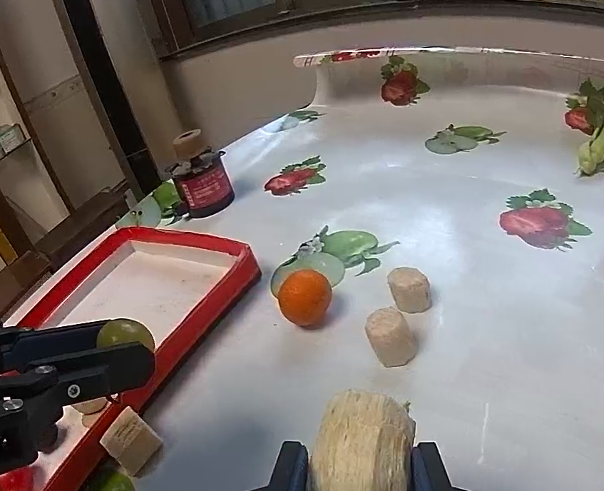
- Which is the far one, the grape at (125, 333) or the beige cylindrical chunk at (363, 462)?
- the grape
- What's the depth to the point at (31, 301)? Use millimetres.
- approximately 419 mm
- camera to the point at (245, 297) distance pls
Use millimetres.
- approximately 336 mm
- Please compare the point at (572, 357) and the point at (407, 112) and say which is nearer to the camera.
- the point at (572, 357)
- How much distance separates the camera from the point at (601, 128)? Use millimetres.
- approximately 383 mm
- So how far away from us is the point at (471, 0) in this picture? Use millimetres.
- approximately 1107 mm
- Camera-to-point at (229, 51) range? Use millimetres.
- approximately 1831 mm
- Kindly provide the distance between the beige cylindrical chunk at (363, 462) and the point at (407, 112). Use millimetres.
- approximately 557 mm
